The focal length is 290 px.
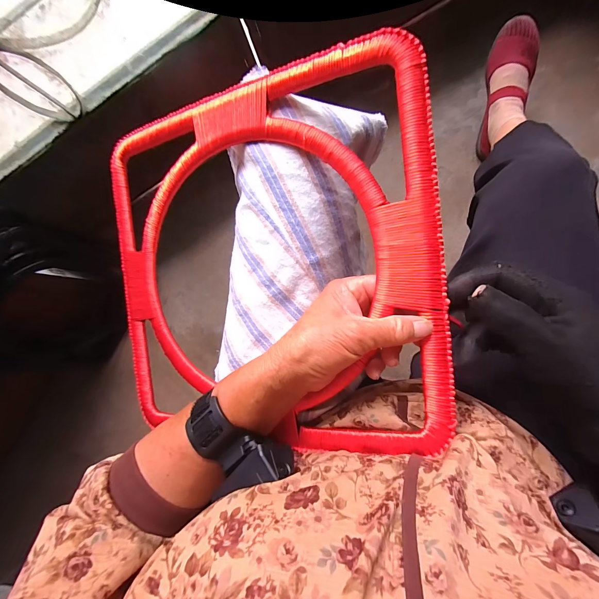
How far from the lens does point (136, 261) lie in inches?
13.11

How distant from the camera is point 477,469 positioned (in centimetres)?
19.6

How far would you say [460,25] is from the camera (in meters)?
0.656

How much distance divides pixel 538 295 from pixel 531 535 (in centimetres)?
14.2

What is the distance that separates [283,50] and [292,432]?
75.5cm

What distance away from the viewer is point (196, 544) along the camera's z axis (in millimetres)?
167

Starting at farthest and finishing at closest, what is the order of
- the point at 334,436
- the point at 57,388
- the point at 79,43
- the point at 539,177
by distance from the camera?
the point at 57,388 → the point at 79,43 → the point at 539,177 → the point at 334,436

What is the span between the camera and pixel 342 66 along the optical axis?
0.231m

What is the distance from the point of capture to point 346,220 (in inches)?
11.18

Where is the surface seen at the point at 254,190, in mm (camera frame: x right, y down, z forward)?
(-41, -100, 267)

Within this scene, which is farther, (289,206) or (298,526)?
(289,206)

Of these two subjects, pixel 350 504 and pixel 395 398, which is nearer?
pixel 350 504

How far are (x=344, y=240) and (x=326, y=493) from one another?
209 millimetres

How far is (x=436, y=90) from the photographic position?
0.708 metres

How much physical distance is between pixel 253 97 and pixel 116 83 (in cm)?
46.8

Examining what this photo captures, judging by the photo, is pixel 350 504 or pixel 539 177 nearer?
pixel 350 504

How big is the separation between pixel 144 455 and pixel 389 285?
0.244 metres

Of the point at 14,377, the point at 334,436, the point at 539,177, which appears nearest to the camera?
the point at 334,436

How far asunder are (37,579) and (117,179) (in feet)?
1.154

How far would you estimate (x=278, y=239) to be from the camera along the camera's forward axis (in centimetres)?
26.0

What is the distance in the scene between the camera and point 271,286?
0.867 ft

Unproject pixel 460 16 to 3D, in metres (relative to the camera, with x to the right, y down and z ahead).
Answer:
(0.359, -0.632, 0.647)

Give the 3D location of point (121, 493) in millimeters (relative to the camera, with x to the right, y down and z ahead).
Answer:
(-139, 152, 227)
